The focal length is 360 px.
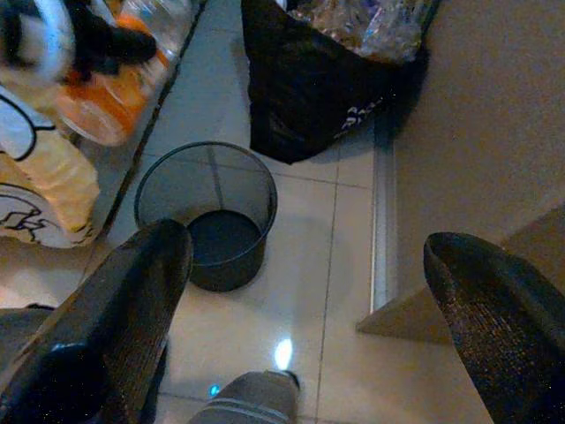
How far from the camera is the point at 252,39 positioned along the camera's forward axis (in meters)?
0.852

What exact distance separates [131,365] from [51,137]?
0.488 m

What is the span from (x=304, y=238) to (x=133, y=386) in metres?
0.792

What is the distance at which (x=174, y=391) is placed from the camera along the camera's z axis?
2.239ft

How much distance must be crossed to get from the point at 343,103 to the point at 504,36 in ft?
1.263

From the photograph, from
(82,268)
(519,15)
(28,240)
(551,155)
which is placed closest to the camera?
(551,155)

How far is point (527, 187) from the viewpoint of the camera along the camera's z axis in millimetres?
400

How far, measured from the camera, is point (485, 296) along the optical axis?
7.4 centimetres

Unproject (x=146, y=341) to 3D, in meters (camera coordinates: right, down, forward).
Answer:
(-0.027, 0.027, 0.072)

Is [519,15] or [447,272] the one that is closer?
[447,272]

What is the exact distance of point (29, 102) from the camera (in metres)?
0.471

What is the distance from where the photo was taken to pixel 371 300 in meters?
0.791

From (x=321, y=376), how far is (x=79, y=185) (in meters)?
0.555

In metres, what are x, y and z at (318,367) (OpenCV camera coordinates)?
(0.074, 0.318, 0.720)

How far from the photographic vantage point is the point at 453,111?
2.041 feet

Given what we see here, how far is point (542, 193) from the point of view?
0.372 meters
